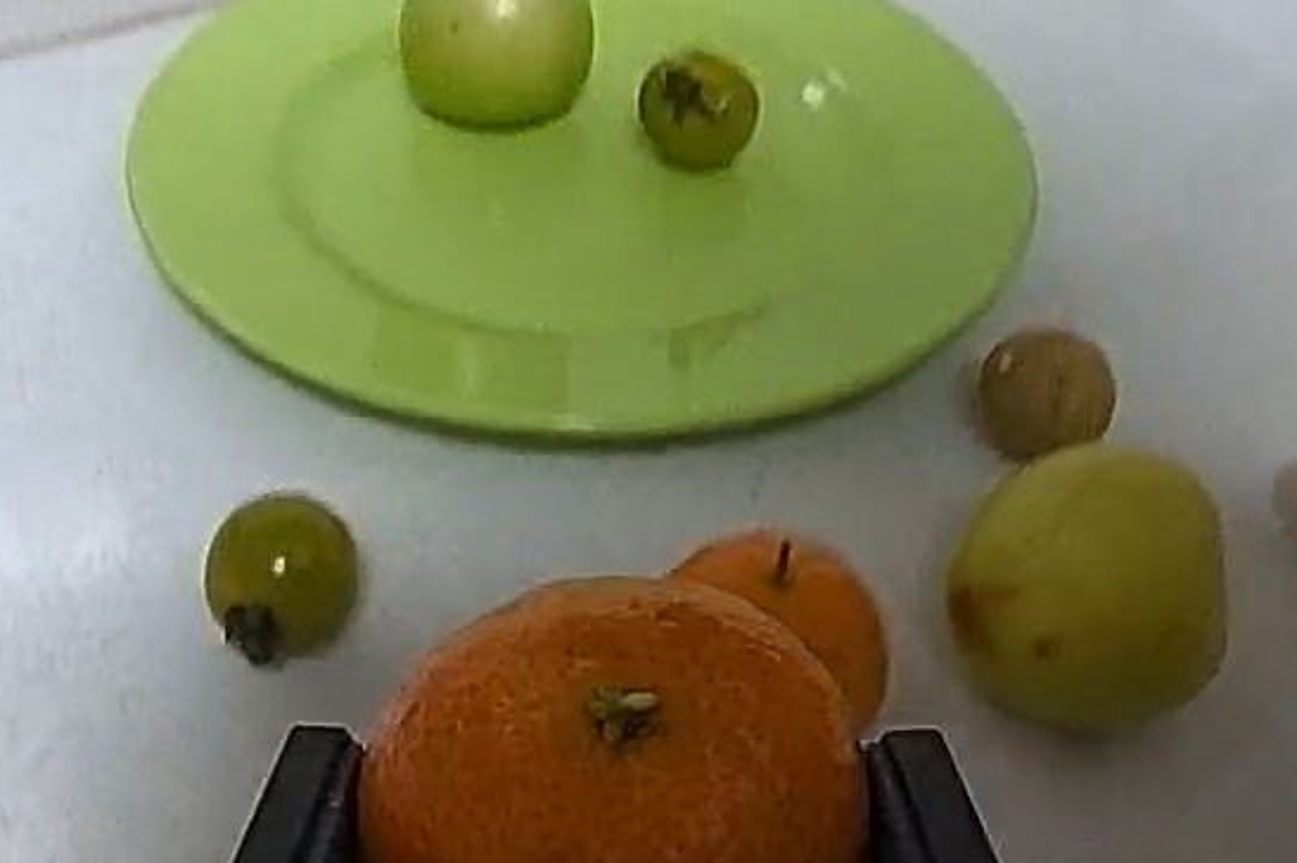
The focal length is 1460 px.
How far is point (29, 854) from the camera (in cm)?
22.1
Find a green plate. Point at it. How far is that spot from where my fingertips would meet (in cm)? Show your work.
Where the fingertips would meet: pixel (607, 776), depth ≈ 13.1 cm
Green plate: pixel (866, 304), depth ≈ 31.5 cm
Forward = object depth - fingertip depth = 31.5 - 13.1 = 18.4 cm
Right of the fingertips ≈ 5.6 cm
Down from the fingertips ≈ -5.5 cm
Distance = sqrt(forward^2 + right^2 + down^2) = sqrt(18.4^2 + 5.6^2 + (-5.5)^2) = 20.0 cm
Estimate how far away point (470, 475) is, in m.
0.293
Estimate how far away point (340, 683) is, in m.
0.253
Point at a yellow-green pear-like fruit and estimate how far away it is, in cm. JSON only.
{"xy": [1084, 586], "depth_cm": 22.5}
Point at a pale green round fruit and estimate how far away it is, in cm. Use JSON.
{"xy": [494, 34], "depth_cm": 35.5}
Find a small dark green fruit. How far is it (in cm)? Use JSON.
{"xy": [698, 105], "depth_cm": 35.0}
